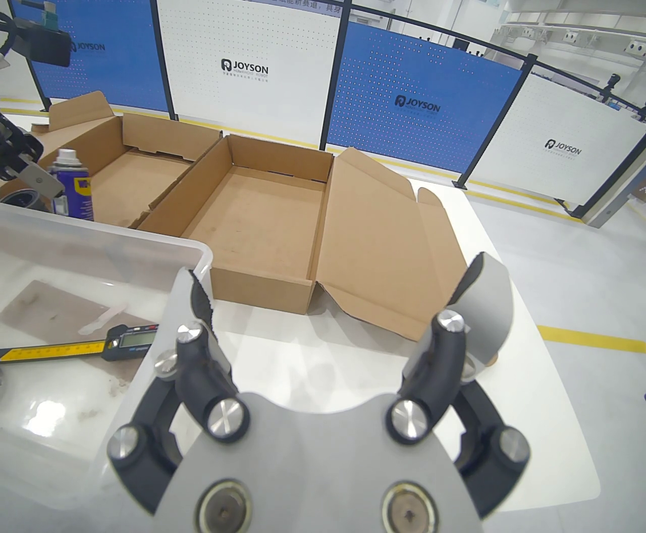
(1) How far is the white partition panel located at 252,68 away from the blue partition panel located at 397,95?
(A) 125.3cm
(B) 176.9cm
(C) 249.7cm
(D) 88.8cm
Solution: A
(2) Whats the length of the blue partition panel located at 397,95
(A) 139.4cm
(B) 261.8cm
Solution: A
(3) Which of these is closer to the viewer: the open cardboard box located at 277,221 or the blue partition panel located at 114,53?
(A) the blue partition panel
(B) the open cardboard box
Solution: B
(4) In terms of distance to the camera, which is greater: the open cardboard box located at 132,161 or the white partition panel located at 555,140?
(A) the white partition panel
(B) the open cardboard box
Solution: A
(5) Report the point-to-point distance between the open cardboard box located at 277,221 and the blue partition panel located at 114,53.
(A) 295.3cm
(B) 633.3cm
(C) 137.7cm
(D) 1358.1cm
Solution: A
